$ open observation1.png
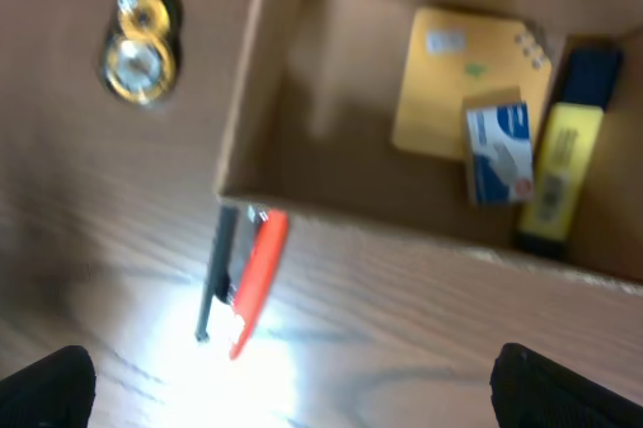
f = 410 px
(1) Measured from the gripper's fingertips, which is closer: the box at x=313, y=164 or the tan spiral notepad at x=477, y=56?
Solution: The box
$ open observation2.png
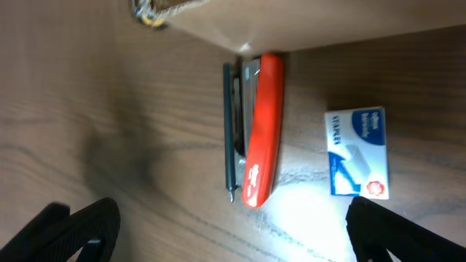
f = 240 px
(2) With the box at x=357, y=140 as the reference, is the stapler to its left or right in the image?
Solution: Left
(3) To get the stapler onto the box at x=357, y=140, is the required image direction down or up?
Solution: Down
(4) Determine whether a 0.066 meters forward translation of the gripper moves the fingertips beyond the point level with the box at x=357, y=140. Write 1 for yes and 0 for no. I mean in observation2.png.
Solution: 1
